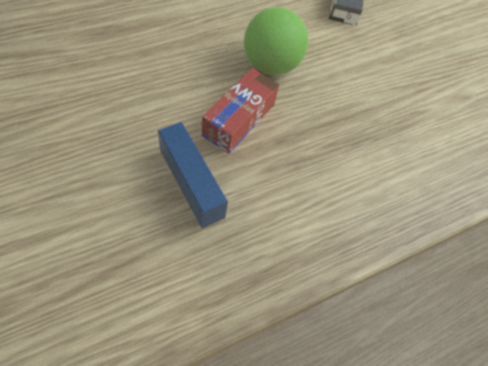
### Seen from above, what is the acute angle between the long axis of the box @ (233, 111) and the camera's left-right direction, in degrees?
54°

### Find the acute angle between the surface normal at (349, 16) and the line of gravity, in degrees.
90°

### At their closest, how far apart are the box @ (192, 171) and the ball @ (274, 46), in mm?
92 mm

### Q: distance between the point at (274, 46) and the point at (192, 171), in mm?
130 mm

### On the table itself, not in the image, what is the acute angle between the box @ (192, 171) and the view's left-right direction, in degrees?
61°

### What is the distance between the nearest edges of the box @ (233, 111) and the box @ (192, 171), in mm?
17 mm

